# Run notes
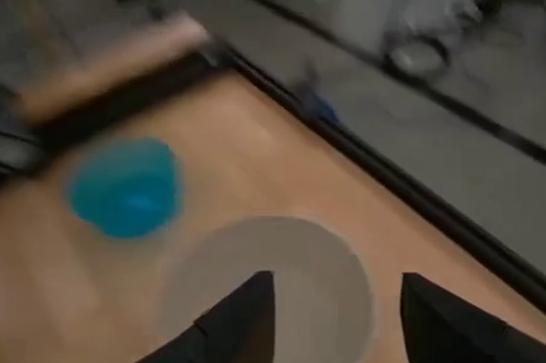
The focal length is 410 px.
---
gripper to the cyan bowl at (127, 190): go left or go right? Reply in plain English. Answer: Left for the cyan bowl at (127, 190).
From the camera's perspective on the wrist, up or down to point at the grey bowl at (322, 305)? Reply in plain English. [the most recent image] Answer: The answer is down.
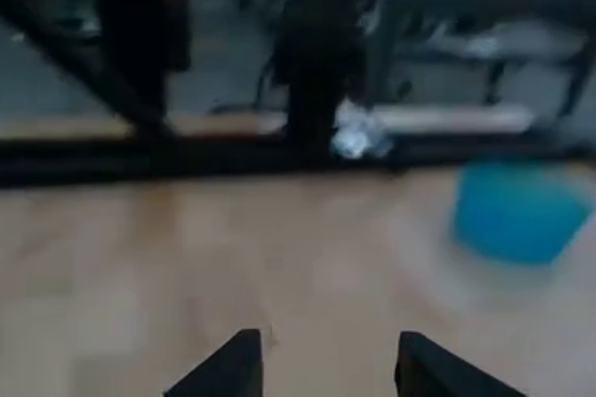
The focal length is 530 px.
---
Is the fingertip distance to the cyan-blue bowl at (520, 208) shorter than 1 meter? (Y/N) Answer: Y.
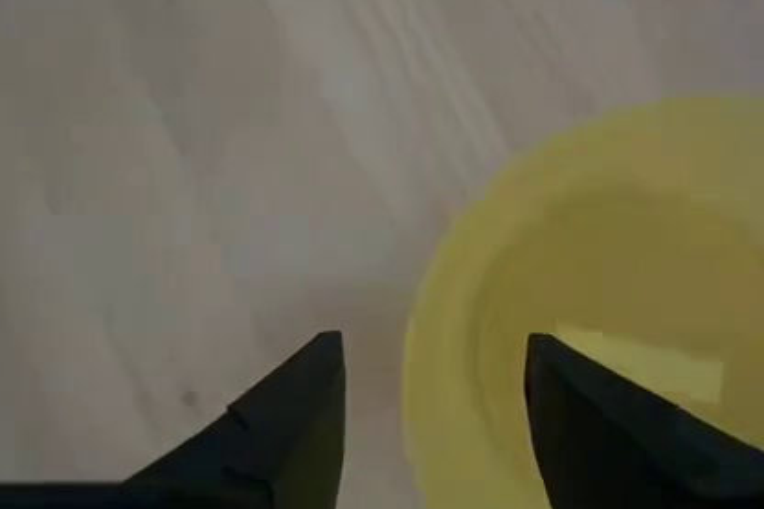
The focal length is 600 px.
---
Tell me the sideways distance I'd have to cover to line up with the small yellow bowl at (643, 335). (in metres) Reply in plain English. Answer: Approximately 0.063 meters to the right.
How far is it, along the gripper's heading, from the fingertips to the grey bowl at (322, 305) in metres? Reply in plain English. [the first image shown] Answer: Roughly 0.221 meters ahead of the tips.
